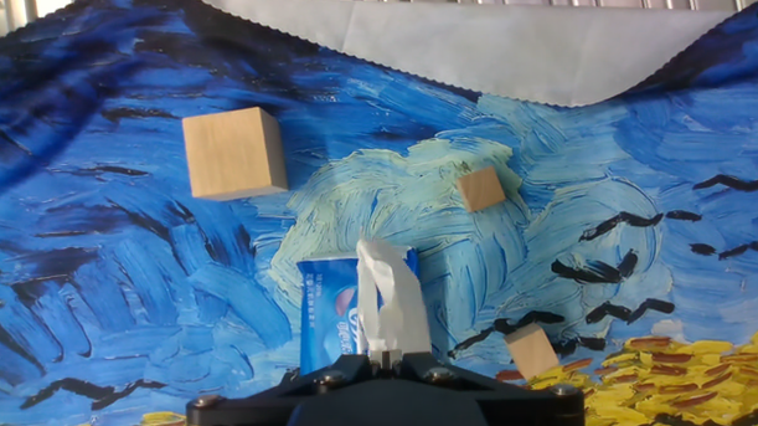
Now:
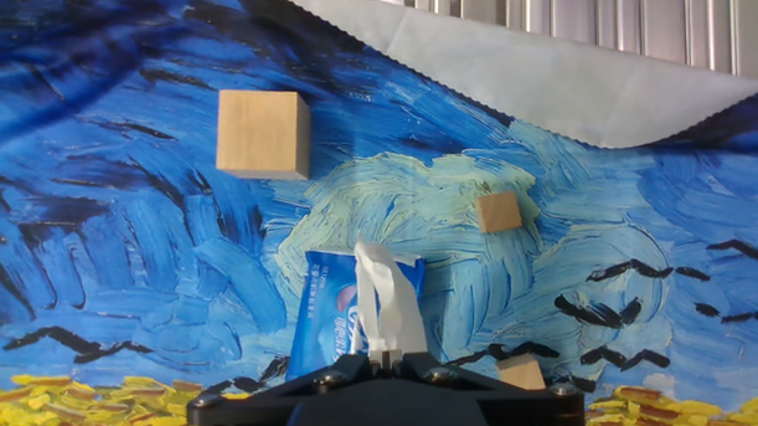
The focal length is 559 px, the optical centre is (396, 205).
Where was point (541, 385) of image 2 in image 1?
[550, 353]
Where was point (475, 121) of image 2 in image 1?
[443, 102]
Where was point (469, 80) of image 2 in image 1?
[429, 62]
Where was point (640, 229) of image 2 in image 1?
[624, 180]
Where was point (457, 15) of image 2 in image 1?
[406, 0]
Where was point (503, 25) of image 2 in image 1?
[454, 1]
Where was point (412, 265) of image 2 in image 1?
[405, 257]
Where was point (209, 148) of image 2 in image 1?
[183, 177]
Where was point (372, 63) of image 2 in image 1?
[331, 63]
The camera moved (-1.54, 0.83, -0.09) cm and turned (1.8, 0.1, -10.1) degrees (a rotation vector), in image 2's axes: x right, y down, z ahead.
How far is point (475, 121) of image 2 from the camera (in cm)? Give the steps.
In image 1: (443, 102)
Lens distortion: small
Without the rotation = (443, 102) rotated by (-1.8, -0.1, 10.1) degrees = (457, 130)
Shift in x = 457 - 475 = -18 px
Pixels from centre = 457 - 396 = 61 px
Depth = (focal length · move right - pixels from centre · move ahead) / shift = (559 · (-1.54) - 61 · (-0.09)) / (-18) = (-860.86 - (-5.49)) / (-18) = -855.37 / (-18) = 47.5 cm
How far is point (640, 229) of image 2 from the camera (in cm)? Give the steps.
In image 1: (624, 180)
Lens distortion: small
Without the rotation = (624, 180) rotated by (-1.8, -0.1, 10.1) degrees = (622, 238)
Shift in x = 622 - 640 = -18 px
Pixels from centre = 622 - 396 = 226 px
Depth = (focal length · move right - pixels from centre · move ahead) / shift = (559 · (-1.54) - 226 · (-0.09)) / (-18) = (-860.86 - (-20.34)) / (-18) = -840.52 / (-18) = 46.7 cm
